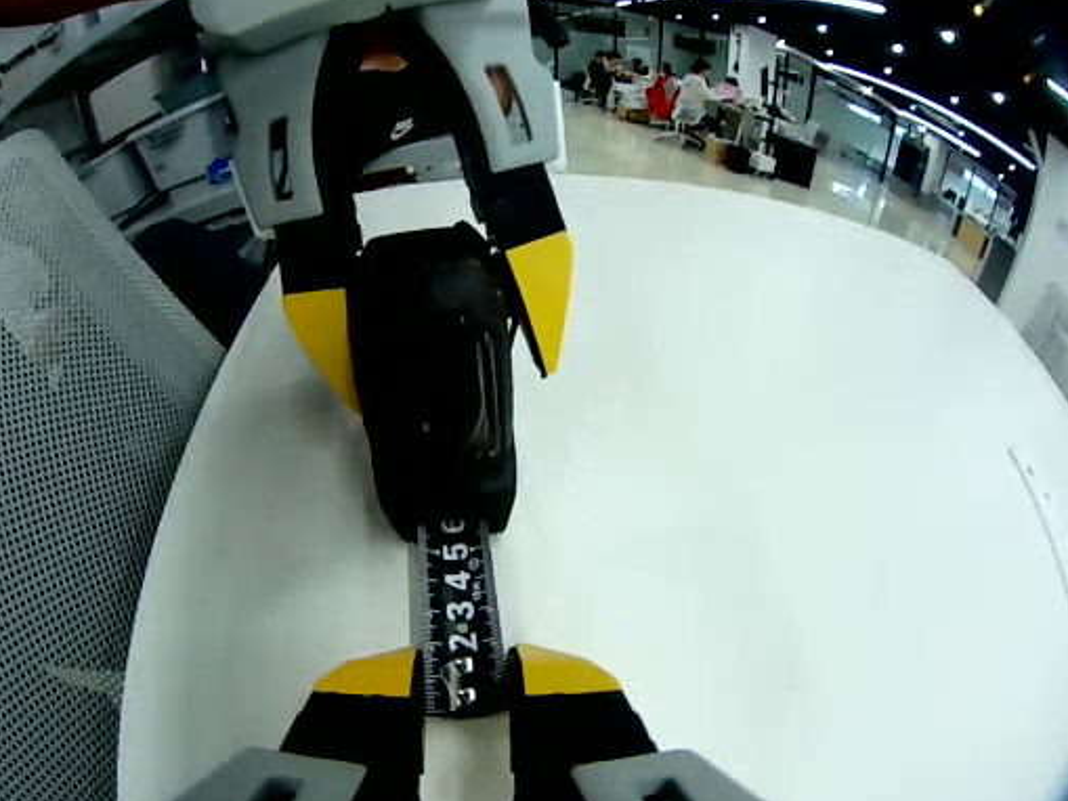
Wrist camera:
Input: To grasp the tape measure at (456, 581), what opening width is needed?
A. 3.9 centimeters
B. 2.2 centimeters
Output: B
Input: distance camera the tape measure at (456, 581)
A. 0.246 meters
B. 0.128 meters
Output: B
